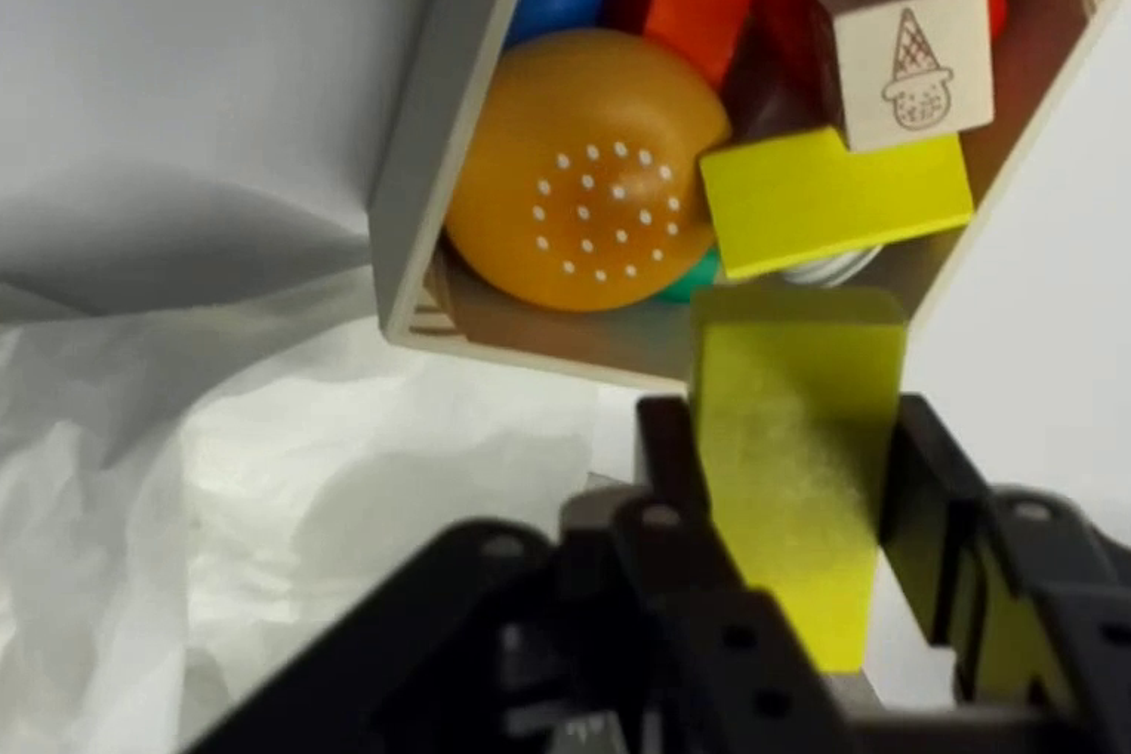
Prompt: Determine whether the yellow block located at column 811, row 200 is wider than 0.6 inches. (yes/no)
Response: Yes

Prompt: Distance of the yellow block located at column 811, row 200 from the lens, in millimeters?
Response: ~250 millimeters

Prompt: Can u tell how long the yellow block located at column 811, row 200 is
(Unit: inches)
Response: ~2.3 inches

